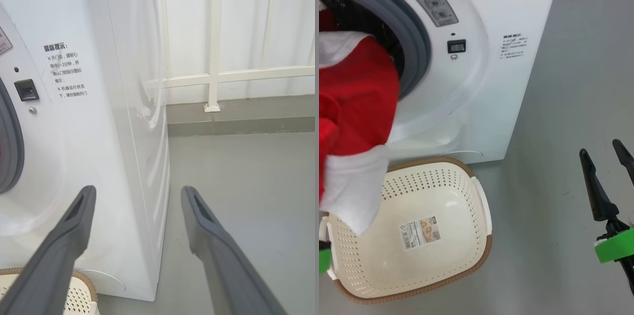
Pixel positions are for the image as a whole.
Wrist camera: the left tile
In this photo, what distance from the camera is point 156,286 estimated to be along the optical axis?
1.516 feet

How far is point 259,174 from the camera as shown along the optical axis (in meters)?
0.74

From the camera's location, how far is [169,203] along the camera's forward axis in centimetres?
66.6

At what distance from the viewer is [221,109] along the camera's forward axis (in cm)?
100.6

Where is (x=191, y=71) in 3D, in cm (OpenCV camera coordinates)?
(14.2, -37.2, 94.0)

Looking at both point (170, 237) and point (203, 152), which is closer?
point (170, 237)

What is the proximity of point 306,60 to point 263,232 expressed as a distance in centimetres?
74.0

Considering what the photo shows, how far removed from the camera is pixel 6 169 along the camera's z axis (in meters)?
0.28

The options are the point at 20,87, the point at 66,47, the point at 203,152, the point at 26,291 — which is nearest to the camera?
the point at 26,291

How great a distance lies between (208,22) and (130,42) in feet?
2.41

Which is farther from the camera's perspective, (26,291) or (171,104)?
(171,104)

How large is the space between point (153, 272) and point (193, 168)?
1.512 feet

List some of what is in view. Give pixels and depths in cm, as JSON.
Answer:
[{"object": "white railing", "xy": [215, 74], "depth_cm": 91.1}]

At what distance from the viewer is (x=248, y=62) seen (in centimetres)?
92.3

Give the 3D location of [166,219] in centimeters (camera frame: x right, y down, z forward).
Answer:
(2.4, 17.5, 61.3)

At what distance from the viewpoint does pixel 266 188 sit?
2.245ft

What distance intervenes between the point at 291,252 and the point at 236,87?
74.2 cm

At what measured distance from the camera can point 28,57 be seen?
19.1 centimetres
